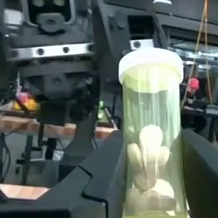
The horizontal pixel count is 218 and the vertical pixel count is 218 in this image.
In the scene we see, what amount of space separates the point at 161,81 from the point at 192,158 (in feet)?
0.096

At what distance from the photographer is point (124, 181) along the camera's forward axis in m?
0.087

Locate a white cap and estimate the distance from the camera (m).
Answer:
(152, 65), 0.102 m

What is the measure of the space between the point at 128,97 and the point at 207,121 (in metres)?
5.022

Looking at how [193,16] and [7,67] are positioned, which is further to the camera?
[193,16]

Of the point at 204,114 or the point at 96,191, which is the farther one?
the point at 204,114

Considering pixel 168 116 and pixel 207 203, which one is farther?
pixel 168 116

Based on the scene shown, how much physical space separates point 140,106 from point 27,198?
0.670 m

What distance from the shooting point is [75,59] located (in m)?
0.236

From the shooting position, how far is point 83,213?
0.135 ft

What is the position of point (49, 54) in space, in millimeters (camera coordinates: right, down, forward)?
(-47, -43, 228)

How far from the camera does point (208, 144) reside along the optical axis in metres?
0.089

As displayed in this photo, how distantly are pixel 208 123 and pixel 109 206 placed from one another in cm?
504.1

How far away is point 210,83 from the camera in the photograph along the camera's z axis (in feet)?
15.529

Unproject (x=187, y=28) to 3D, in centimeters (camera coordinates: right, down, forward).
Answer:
(133.5, -136.3, 463.5)

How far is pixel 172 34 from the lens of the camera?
465.1cm

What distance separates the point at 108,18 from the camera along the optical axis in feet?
0.727

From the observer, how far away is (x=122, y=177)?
0.084 meters
